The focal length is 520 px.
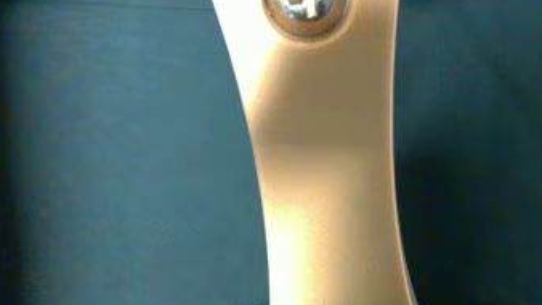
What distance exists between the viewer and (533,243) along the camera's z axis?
143 mm

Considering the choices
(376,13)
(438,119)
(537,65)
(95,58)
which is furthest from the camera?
(438,119)

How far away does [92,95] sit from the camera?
16.5 centimetres

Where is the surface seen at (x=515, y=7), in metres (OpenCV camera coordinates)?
(0.072, -0.043, 0.146)

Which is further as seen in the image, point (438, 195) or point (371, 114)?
point (438, 195)

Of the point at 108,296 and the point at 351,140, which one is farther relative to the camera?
the point at 108,296

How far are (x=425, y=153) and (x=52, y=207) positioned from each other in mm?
125

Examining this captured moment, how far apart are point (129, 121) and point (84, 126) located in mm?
13

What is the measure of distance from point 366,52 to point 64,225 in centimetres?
12.7

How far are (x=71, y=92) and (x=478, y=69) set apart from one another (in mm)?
126

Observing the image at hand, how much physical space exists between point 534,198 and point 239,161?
0.10 m

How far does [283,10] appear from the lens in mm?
67

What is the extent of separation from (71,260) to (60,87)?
0.05m

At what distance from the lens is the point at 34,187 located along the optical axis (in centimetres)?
16.3

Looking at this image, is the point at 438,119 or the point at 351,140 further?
the point at 438,119

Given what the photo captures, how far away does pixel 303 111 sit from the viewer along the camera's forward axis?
0.230 ft

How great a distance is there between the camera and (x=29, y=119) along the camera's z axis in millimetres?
160

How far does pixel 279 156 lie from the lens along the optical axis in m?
0.07

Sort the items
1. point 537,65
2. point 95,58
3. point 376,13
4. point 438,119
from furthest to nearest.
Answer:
1. point 438,119
2. point 95,58
3. point 537,65
4. point 376,13

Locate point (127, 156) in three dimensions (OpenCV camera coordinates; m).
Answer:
(-0.043, 0.001, 0.169)

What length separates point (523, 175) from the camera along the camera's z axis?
146mm

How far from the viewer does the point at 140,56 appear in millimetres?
167

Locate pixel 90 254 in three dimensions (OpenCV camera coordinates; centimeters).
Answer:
(-5.5, 3.2, 16.9)
